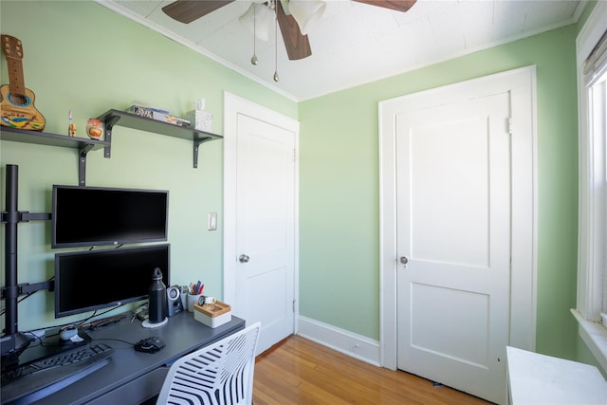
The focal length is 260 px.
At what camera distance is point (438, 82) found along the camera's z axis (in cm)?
199

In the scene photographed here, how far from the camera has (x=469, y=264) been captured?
1.87m

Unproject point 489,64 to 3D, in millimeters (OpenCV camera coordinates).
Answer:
(1272, -939, 1805)

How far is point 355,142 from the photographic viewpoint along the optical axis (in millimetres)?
2383

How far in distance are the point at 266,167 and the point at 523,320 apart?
2.15 meters

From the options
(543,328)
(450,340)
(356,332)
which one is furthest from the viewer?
(356,332)

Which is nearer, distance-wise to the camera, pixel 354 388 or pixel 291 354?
pixel 354 388

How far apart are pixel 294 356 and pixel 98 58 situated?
254cm

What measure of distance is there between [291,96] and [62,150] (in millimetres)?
1900

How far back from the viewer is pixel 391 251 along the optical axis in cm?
217

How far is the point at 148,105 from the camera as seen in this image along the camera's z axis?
1470mm

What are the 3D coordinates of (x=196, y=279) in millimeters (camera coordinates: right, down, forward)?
(-747, 538, 1852)

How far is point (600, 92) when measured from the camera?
51.6 inches

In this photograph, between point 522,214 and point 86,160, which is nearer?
point 86,160

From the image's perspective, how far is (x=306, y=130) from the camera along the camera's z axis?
2701 millimetres

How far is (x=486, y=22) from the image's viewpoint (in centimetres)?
157

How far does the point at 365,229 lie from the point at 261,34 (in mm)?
1652

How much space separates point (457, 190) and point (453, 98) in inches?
26.3

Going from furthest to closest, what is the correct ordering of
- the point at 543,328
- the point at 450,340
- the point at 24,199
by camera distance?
the point at 450,340 > the point at 543,328 > the point at 24,199

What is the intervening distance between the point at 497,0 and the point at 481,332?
203cm

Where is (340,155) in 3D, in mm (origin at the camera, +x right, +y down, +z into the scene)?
(350, -442, 2467)

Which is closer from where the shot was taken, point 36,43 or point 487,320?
point 36,43

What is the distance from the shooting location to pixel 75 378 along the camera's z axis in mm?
959
